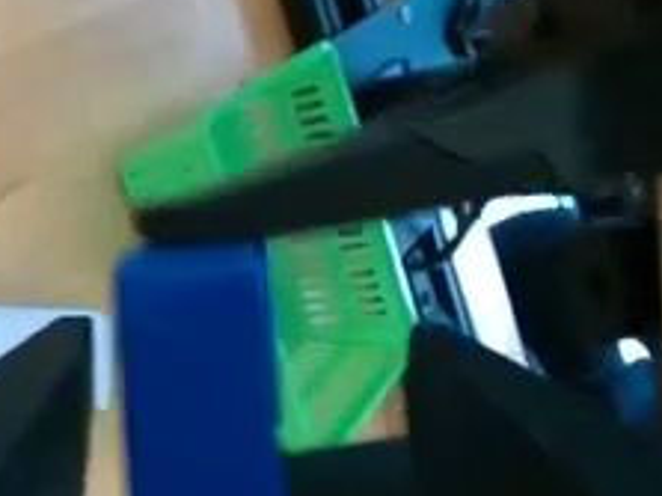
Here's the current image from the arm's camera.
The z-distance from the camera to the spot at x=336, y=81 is 42.9 cm.
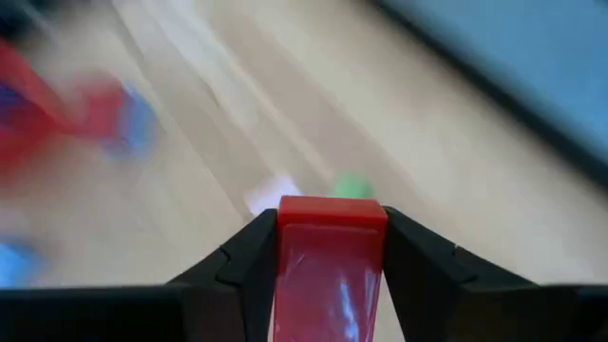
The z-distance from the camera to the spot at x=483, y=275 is 6.0 cm.
